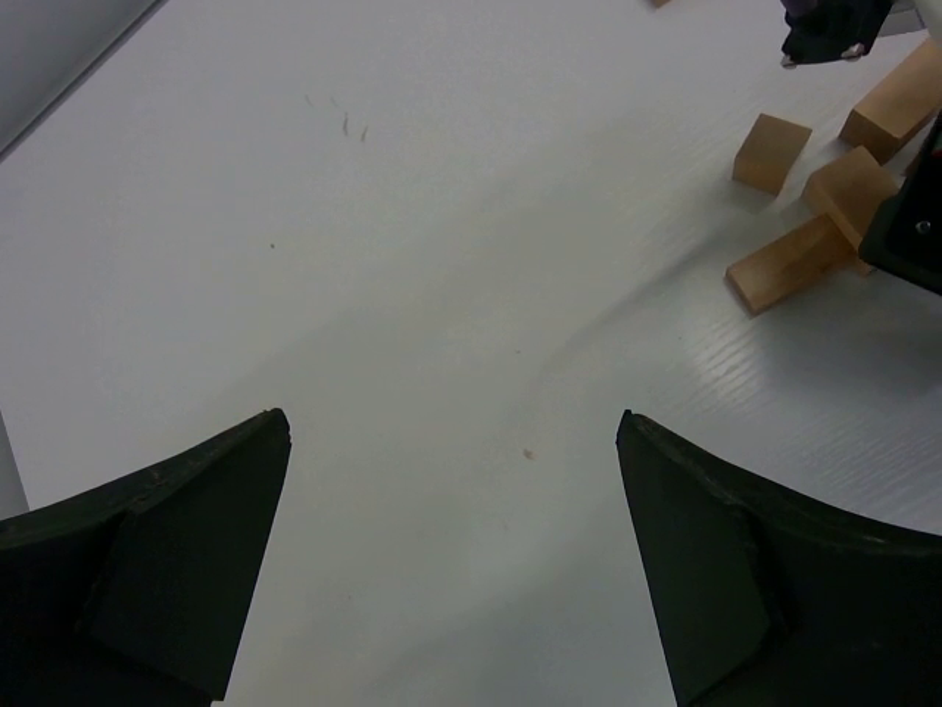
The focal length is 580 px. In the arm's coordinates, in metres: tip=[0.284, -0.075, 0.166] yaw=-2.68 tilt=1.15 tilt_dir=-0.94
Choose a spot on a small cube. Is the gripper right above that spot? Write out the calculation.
Small cube: pixel (773, 152)
Where the gripper would land: (571, 462)
Offset right in the picture: about 0.108 m
Offset up in the picture: about 0.135 m
Picture right, in the arm's axes = (cos(yaw), sin(yaw)) = (cos(-2.68), sin(-2.68)) = (-0.895, -0.445)
Picture up, in the arm's axes = (-sin(yaw), cos(yaw)) = (0.445, -0.895)
Move = offset right * picture right + offset up * picture up = 0.108 * (-0.895, -0.445) + 0.135 * (0.445, -0.895) = (-0.037, -0.169) m
Target = tip + move = (0.284, -0.075) + (-0.037, -0.169) = (0.247, -0.244) m
Distance to move = sqrt((-0.037)^2 + (-0.169)^2) = 0.173 m
Lined up (within 0.02 m)? 0.173 >= 0.02, so no
